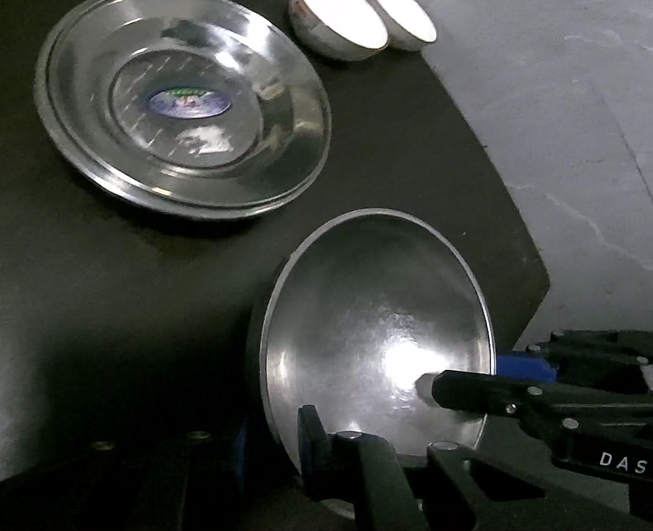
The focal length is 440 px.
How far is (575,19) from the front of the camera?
320mm

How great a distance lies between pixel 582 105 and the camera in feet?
1.168

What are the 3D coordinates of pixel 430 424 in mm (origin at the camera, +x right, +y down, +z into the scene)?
(51, 75, 199)

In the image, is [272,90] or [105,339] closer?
[105,339]

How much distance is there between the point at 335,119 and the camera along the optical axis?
311 millimetres

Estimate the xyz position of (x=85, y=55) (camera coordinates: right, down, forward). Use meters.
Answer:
(-0.122, -0.115, 0.188)

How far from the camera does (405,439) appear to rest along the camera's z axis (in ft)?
0.625

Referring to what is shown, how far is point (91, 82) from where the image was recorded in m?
0.192

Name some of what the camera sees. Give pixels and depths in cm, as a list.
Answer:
- grey wall [595,51]: 32.2 cm
- blue oval sticker [185,102]: 22.7 cm

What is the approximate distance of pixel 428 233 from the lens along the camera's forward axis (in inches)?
7.58

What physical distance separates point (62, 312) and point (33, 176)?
7.0 cm

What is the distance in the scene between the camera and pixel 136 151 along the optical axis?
198 mm

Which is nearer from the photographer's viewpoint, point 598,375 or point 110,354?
point 110,354

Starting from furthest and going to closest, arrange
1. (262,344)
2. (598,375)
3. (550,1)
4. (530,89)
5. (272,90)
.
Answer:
1. (530,89)
2. (550,1)
3. (272,90)
4. (598,375)
5. (262,344)

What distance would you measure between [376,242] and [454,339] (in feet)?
0.217

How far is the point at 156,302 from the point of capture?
0.194 metres

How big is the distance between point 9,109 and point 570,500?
0.884 ft

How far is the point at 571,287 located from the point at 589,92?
208 millimetres
